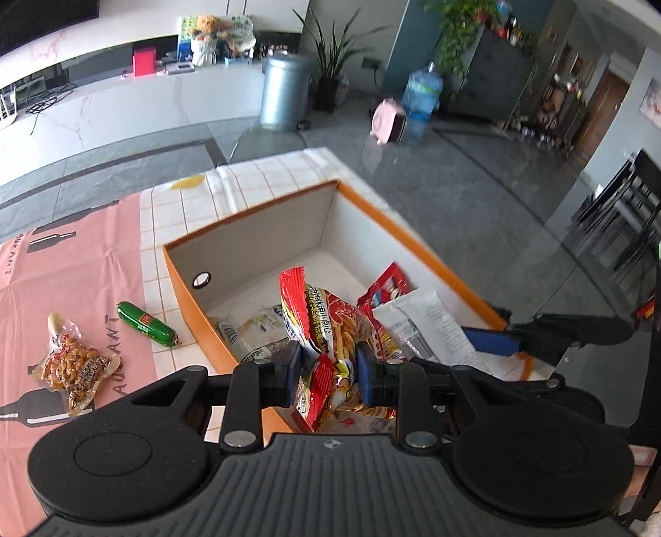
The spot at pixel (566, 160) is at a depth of 10.4ft.
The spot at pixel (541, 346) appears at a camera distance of 0.6ft.
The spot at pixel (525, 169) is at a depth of 6.9ft.
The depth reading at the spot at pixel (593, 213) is 5.8ft.
